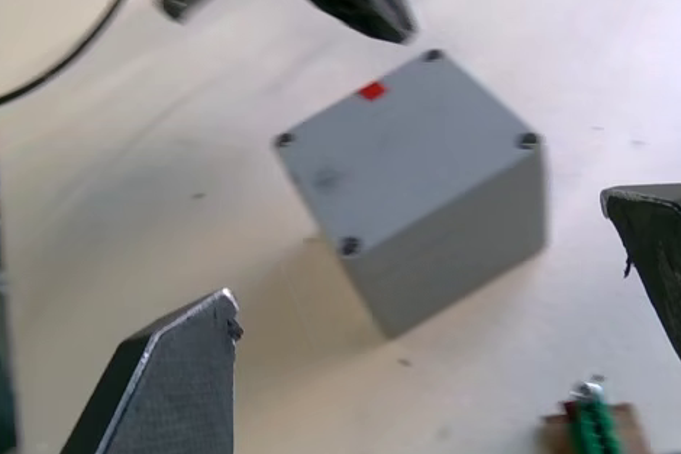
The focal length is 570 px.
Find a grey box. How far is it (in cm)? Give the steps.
Location: (419, 176)
Edges: (329, 242), (524, 124)
Apparent span = √((524 - 329)² + (242 - 124)²) = 228 px
True span ≈ 7.9 cm
Distance = focal length × true span / apparent span = 570 × 7.9 / 228 = 19.8 cm
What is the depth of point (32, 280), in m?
0.316
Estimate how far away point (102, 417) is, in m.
0.070
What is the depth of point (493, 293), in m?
0.222
